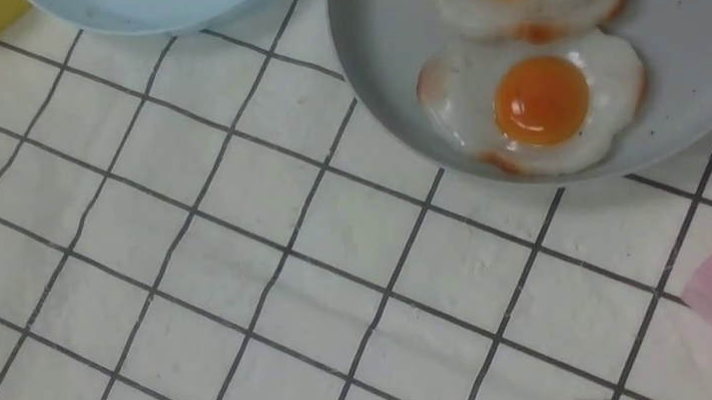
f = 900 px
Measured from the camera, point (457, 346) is 0.356 meters away.
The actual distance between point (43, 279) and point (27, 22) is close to 0.132 meters.
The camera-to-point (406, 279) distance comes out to 0.368 meters.
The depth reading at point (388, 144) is 0.387 meters.
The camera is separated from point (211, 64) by 0.418 meters.
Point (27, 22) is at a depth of 0.449 meters.
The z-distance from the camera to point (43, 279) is 0.406 meters.
